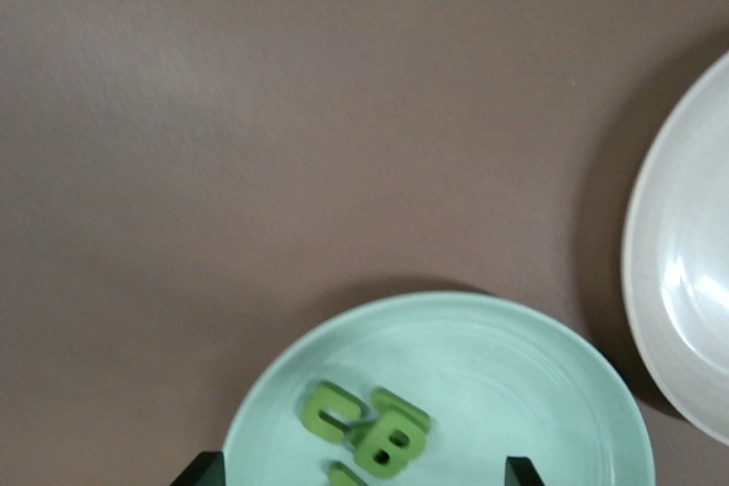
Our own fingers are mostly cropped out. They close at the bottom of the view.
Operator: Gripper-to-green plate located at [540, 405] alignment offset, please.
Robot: right: 0.080 meters, up: 0.005 meters
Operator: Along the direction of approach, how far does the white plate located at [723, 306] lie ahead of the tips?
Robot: 0.065 meters
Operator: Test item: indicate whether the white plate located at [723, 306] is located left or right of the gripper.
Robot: right
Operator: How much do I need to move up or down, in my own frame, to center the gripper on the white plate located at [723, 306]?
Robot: up: 0.053 meters
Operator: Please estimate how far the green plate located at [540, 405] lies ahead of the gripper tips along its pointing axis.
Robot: 0.064 meters
